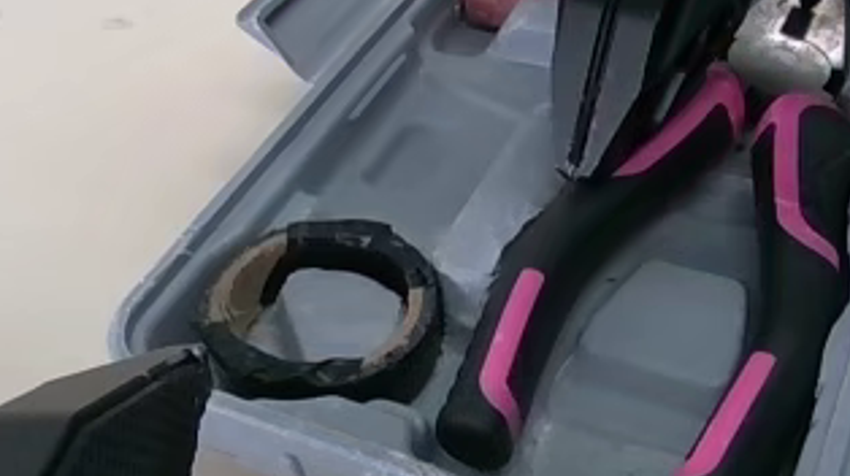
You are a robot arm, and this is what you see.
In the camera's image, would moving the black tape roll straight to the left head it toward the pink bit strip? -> no
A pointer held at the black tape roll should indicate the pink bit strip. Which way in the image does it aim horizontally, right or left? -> right
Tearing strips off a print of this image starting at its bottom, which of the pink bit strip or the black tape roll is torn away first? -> the pink bit strip
